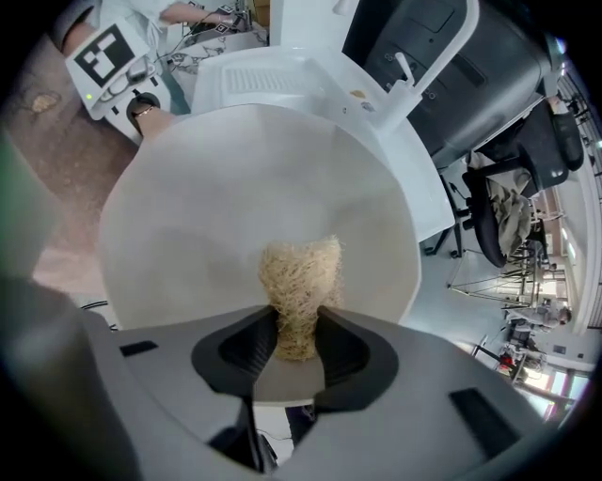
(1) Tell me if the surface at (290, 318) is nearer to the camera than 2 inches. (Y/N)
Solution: N
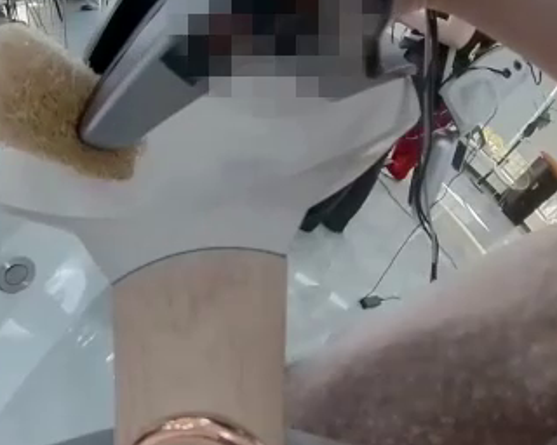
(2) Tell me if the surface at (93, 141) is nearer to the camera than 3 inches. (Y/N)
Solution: N
